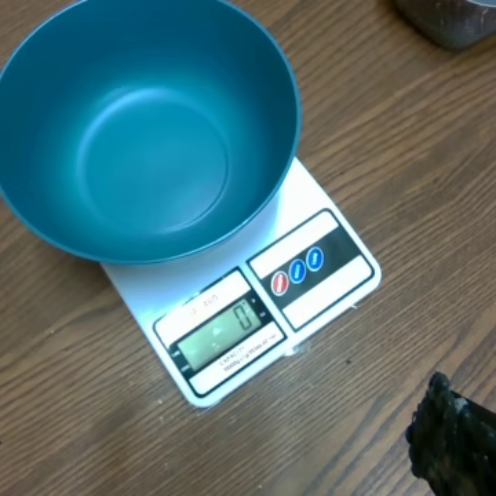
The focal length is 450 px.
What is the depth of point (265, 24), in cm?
37.6
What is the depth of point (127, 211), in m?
0.292
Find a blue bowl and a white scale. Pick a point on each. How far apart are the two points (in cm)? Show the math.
Blue bowl: pixel (143, 119), depth ≈ 30.7 cm
White scale: pixel (229, 303), depth ≈ 29.0 cm
Difference across the image ≈ 13.7 cm
Depth difference = 30.7 − 29.0 = 1.7 cm
Distance = √(difference across the image² + depth difference²) = √(13.7² + 1.7²) = 13.8 cm
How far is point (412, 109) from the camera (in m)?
0.348
